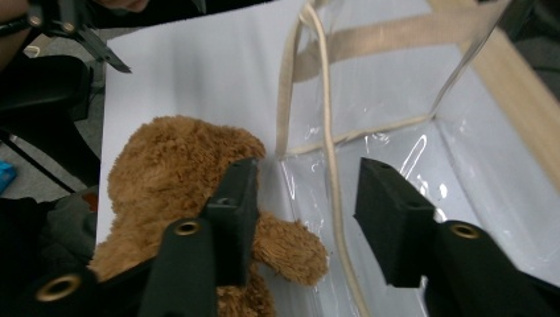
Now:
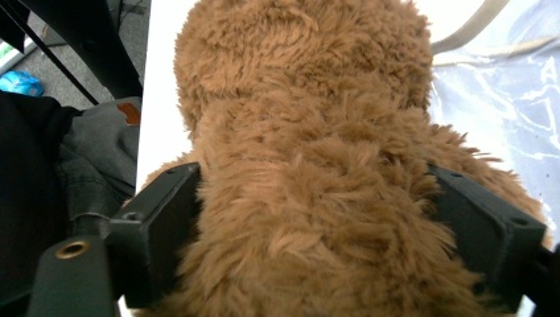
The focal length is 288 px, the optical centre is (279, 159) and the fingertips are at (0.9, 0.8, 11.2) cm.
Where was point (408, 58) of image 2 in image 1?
[223, 170]
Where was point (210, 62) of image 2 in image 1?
[122, 187]
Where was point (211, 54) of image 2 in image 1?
[122, 183]
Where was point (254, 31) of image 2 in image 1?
[139, 171]
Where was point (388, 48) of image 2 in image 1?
[208, 168]
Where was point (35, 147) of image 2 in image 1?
[20, 244]
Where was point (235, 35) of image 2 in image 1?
[132, 173]
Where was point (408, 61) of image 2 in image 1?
[222, 172]
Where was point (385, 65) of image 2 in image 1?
[205, 177]
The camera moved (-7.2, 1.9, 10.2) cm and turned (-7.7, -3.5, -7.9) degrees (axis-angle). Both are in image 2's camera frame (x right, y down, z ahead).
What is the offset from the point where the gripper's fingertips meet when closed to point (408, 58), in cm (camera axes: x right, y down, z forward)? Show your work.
Same point in image 1: (223, 170)
Lens distortion: small
Without the rotation = (223, 170) rotated by (7.7, 3.5, 7.9) degrees = (242, 125)
Parallax in x = 242 - 408 = -166 px
Pixels from centre = 242 - 279 = -37 px
Depth = (focal length * move right - pixels from centre * move ahead) / parallax = (288 * (-7.2) - (-37) * 10.2) / (-166) = (-2073.6 - (-377.4)) / (-166) = -1696.2 / (-166) = 10.2 cm
Right of the camera = (x - centre x) * depth / focal length = (408 - 279) * 10.2 / 288 = 4.6 cm
Down from the camera = (y - centre y) * depth / focal length = (58 - 159) * 10.2 / 288 = -3.6 cm
Offset = (right, down, depth) - fingertips = (4.6, -3.6, 10.2) - (0.9, 0.8, 11.2) = (3.7, -4.4, -1.0) cm
Between the fingers? no
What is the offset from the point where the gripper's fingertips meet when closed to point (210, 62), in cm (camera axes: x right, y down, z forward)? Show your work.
Same point in image 1: (122, 187)
Lens distortion: small
Without the rotation = (122, 187) rotated by (7.7, 3.5, 7.9) degrees = (144, 128)
Parallax in x = 144 - 210 = -66 px
Pixels from centre = 144 - 279 = -135 px
Depth = (focal length * move right - pixels from centre * move ahead) / parallax = (288 * (-7.2) - (-135) * 10.2) / (-66) = (-2073.6 - (-1377)) / (-66) = -696.6 / (-66) = 10.6 cm
Right of the camera = (x - centre x) * depth / focal length = (210 - 279) * 10.6 / 288 = -2.5 cm
Down from the camera = (y - centre y) * depth / focal length = (62 - 159) * 10.6 / 288 = -3.6 cm
Offset = (right, down, depth) - fingertips = (-2.5, -3.6, 10.6) - (0.9, 0.8, 11.2) = (-3.4, -4.4, -0.6) cm
Between the fingers? no
